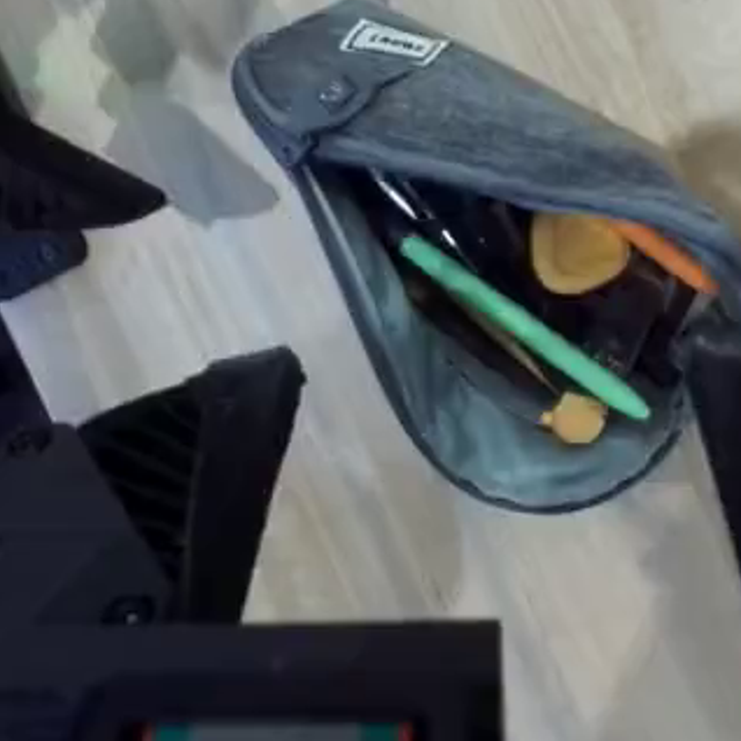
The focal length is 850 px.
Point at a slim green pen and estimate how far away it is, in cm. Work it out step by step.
Position in the image: (460, 283)
Edge pixels: (401, 238), (647, 416)
Apparent span = sqrt((647 - 401)**2 + (416 - 238)**2) = 304 px
Physical span ~ 11.3 cm
Depth = focal length * physical span / apparent span = 850 * 11.3 / 304 = 31.6 cm
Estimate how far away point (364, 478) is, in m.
0.42
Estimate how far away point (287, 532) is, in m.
0.43
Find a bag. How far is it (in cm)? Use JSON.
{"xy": [367, 92], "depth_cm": 29.4}
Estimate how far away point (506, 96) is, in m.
0.30
